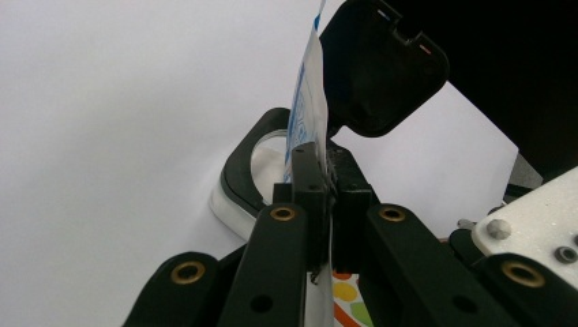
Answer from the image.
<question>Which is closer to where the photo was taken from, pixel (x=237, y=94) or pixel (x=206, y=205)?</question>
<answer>pixel (x=206, y=205)</answer>
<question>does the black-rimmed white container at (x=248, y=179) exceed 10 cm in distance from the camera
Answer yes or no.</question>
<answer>yes</answer>
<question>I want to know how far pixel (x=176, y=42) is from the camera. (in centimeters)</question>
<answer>28.7</answer>
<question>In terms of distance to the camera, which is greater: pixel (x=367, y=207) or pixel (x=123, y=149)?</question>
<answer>pixel (x=123, y=149)</answer>
